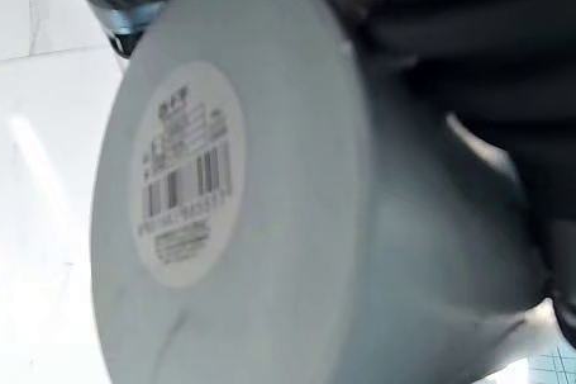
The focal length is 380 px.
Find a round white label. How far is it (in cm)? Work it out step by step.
Position in the image: (191, 141)
Endpoints: (185, 286), (192, 64)
Span in the image = sqrt((192 - 185)^2 + (286 - 64)^2) = 222 px
Actual span: about 4.4 cm
Depth = focal length * actual span / span in the image = 380 * 4.4 / 222 = 7.5 cm
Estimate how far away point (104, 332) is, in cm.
9.4
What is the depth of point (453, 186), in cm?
6.3
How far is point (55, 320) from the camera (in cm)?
70.8
